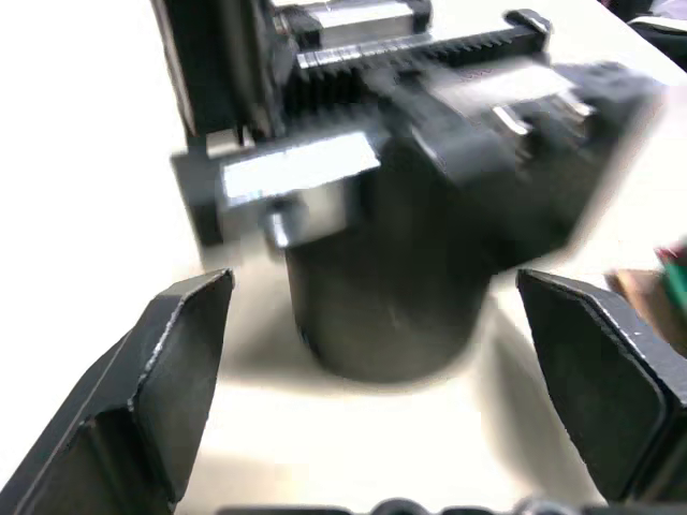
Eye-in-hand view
### Which of the spot at (600, 486) or the spot at (479, 351) is the shorter distance from the camera? Tell me briefly.
That would be the spot at (600, 486).

### depth from camera for the spot at (200, 287)
Tell me briefly.
Somewhere near 7.8 centimeters.

### Find the distance between the spot at (600, 486) and the spot at (274, 394). Tell me briefly.
I'd say 6.6 centimeters.

### Figure out the depth difference between the spot at (545, 334) and the closer spot at (165, 364)
Tell me briefly.
Close to 2.1 centimeters.

